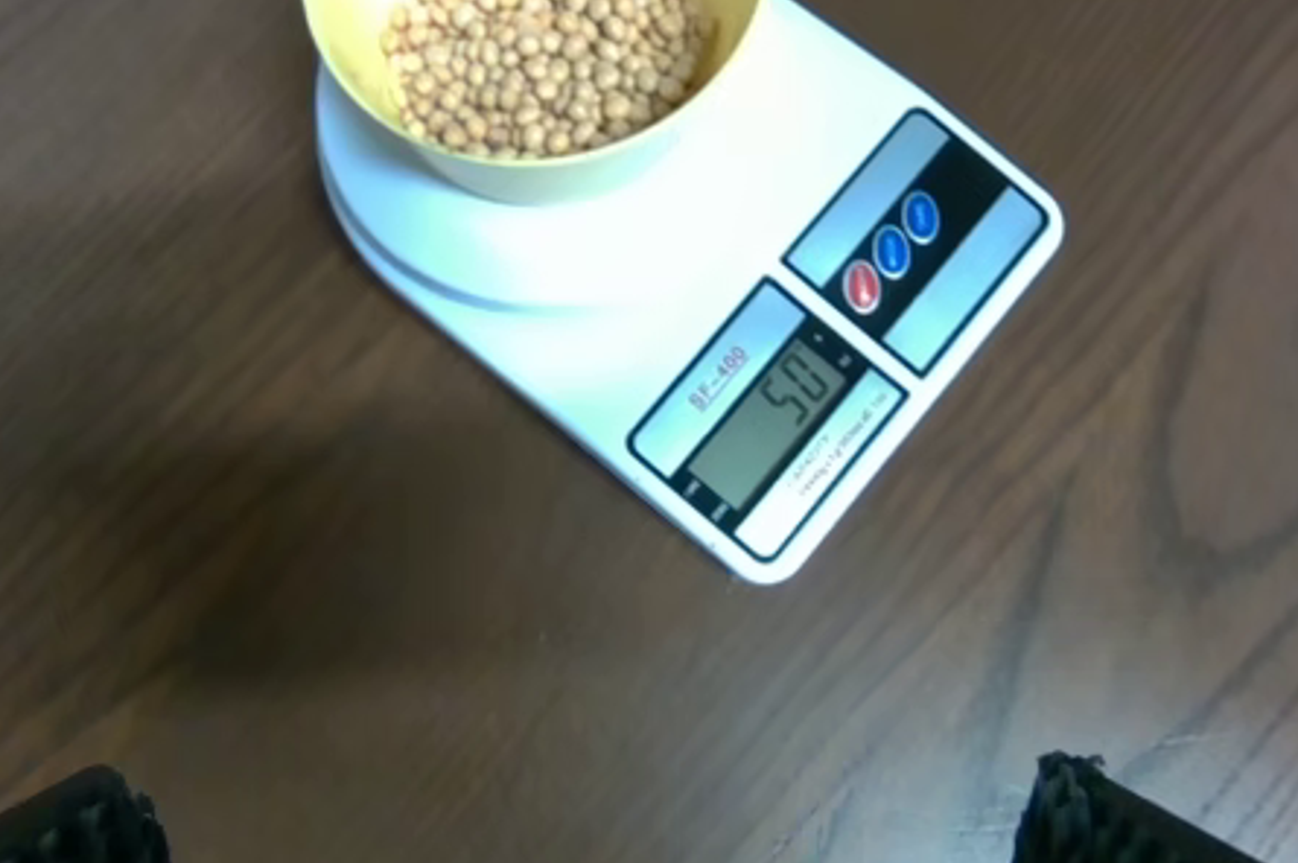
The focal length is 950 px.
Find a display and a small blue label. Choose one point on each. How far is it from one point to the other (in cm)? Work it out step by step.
Display: pixel (791, 400), depth ≈ 27.7 cm
Small blue label: pixel (920, 205), depth ≈ 28.6 cm
Difference in the image plane ≈ 7.3 cm
Depth difference = 28.6 - 27.7 = 0.9 cm
Total distance = √(difference in the image plane² + depth difference²) = √(7.3² + 0.9²) = 7.4 cm
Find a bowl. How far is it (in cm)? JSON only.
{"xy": [581, 173], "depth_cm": 23.6}
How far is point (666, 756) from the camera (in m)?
0.276
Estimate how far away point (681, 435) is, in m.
0.274
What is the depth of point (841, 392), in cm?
27.8
